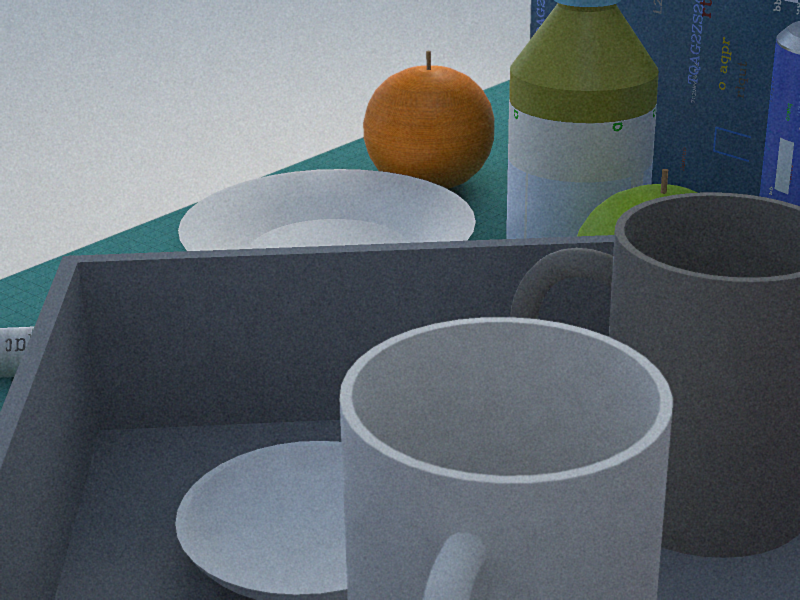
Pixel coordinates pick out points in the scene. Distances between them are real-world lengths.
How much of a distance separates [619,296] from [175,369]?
0.587 feet

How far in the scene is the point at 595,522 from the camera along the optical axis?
0.322m

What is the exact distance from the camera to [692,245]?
0.480 metres

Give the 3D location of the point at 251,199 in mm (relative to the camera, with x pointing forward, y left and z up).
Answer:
(719, 78, 53)

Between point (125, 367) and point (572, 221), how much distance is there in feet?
0.704

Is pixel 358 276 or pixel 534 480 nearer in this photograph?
pixel 534 480

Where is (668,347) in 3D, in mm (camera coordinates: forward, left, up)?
(428, -84, -15)

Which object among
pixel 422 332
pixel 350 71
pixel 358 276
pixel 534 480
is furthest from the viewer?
pixel 350 71

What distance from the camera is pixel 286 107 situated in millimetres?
2916

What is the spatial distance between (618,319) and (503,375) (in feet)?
0.231

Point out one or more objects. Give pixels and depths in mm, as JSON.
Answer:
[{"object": "mug", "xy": [709, 356], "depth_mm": 422}]

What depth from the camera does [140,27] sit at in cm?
354.0

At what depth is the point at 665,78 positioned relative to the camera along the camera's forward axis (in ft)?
2.233

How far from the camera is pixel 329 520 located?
46.9 centimetres

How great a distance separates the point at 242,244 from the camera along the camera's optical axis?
2.258ft

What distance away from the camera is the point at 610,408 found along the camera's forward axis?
37.9cm

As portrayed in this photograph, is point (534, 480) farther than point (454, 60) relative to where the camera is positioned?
No

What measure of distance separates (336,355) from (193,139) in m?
2.273
